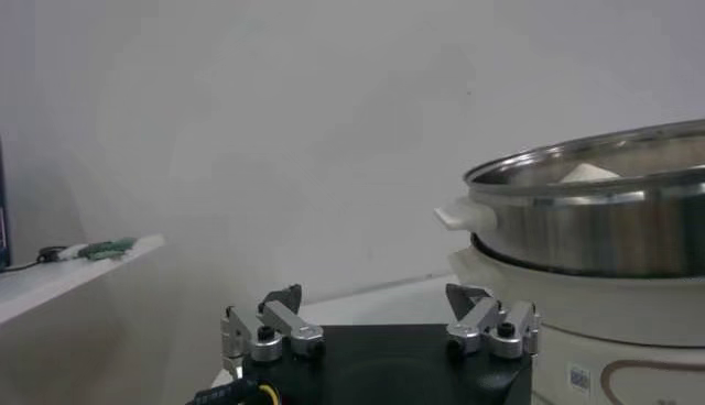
Estimate, in the real 3D scene, the distance from the steamer @ (595,221) to the spot at pixel (380,161).
A. 45.1 cm
B. 27.0 cm
C. 75.3 cm
A
Estimate, in the real 3D scene, the distance from the spot at pixel (340,312) to the spot at pixel (166,350).
A. 27.2 cm
B. 43.2 cm
B
Estimate, in the real 3D scene, the distance from the spot at pixel (89,183) to the spot at pixel (565,198).
A. 164.5 cm
B. 324.4 cm
C. 83.4 cm
D. 42.3 cm
C
Estimate, in the real 3D scene, the distance from the spot at pixel (66,336) to the spot at pixel (583,236).
A. 63.8 cm
B. 101.0 cm
B
